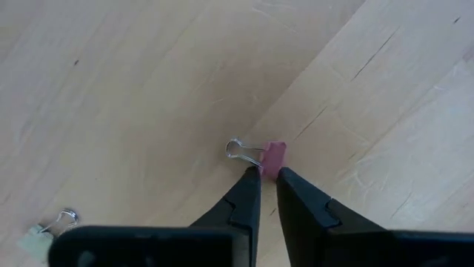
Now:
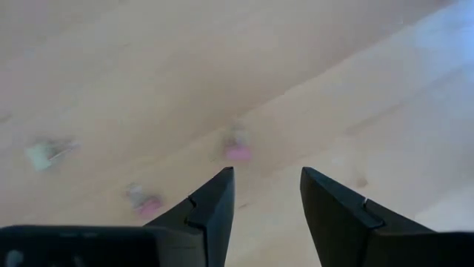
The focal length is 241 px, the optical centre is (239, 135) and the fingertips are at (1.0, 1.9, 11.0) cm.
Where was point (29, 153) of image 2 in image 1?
[23, 245]
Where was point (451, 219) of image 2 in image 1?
out of view
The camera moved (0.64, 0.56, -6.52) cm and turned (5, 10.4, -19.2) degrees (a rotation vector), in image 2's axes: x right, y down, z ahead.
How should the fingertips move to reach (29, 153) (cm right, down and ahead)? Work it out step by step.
In image 1: (23, 245)
Lens distortion: small
Without the rotation = (23, 245) rotated by (-5, -10.4, 19.2) degrees = (-121, 192)
Disparity in x = -121 − 29 = -150 px
Pixels from centre = -121 − 239 = -360 px
Depth = (focal length × move right − pixels from centre × move ahead) ÷ disparity = (241 × 0.64 − (-360) × (-6.52)) ÷ (-150) = (154.24 − 2347.2) ÷ (-150) = -2192.96 ÷ (-150) = 14.6 cm
Right of the camera ≈ -12.9 cm
Down from the camera ≈ 1.1 cm
Offset = (right, down, depth) − fingertips = (-12.9, 1.1, 14.6) − (1.0, 1.9, 11.0) = (-13.9, -0.8, 3.6) cm
Is that point where the fingertips would close? no
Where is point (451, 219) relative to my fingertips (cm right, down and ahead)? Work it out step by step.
In image 1: out of view, so can't triangulate
Estimated depth ≈ 21.6 cm
Right of the camera ≈ 19.3 cm
Down from the camera ≈ 7.6 cm
Offset = (right, down, depth) − fingertips = (19.3, 7.6, 21.6) − (1.0, 1.9, 11.0) = (18.3, 5.7, 10.6) cm
Is that point where the fingertips would close? no
